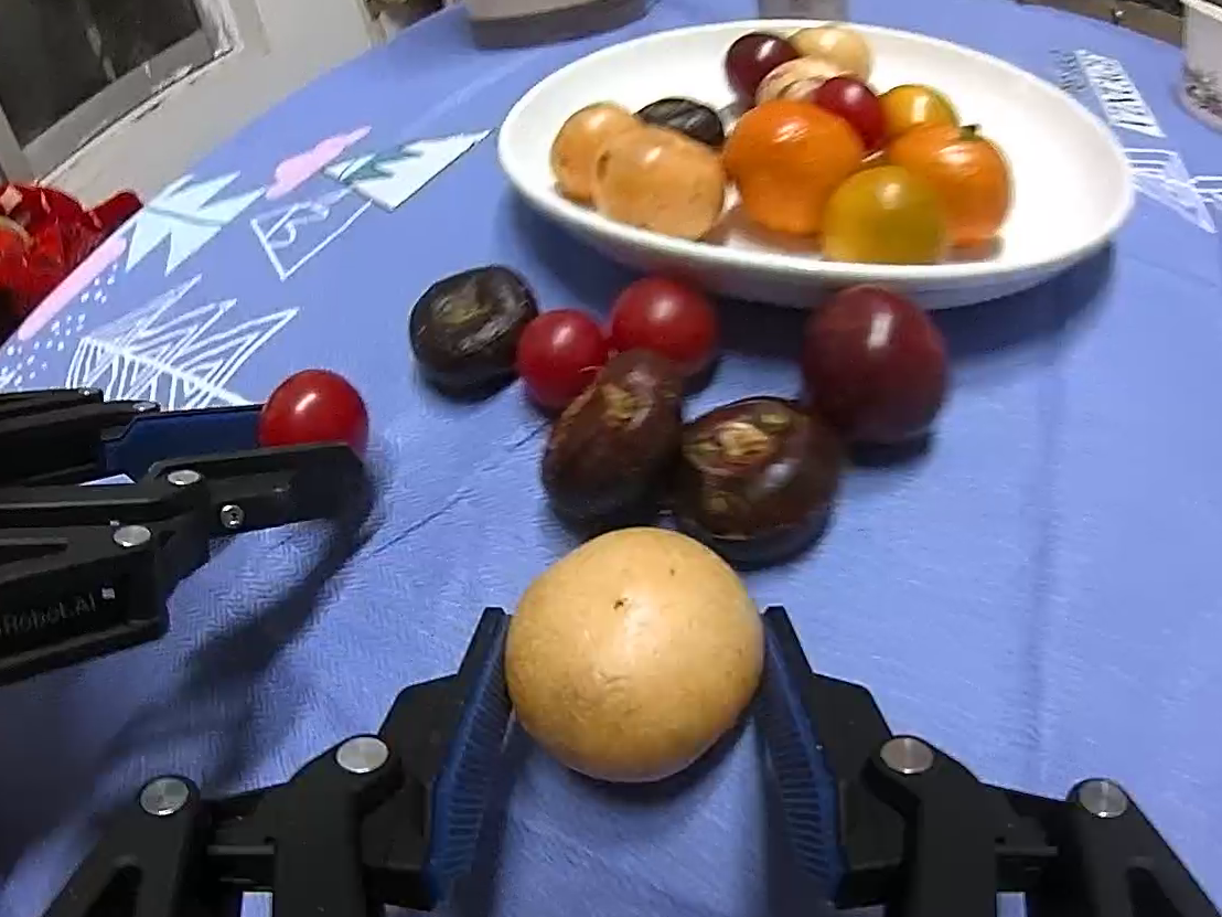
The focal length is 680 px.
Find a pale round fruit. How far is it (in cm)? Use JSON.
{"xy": [639, 637], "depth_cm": 10.0}
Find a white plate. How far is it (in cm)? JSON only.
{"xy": [1073, 178], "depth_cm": 21.6}
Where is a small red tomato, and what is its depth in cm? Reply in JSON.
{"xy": [313, 407], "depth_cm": 15.5}
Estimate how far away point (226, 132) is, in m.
1.12
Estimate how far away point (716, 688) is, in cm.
10.1
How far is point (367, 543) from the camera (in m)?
0.17
